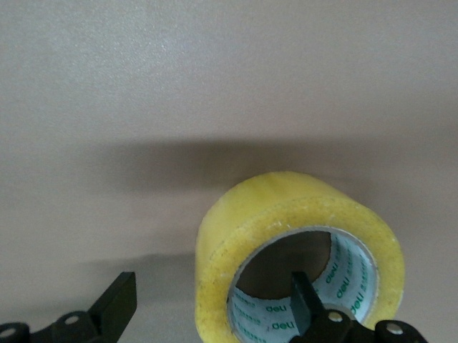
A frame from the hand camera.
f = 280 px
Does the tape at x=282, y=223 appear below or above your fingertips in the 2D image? Above.
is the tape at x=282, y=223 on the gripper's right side Yes.
